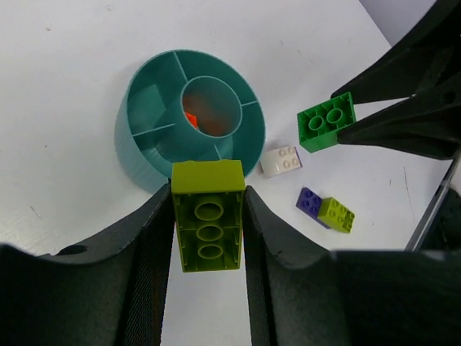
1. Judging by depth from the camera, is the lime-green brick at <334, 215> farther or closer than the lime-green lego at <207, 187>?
Farther
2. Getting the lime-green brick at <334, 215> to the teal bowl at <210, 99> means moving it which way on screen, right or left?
Left
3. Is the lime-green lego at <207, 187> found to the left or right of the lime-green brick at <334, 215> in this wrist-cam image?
Left
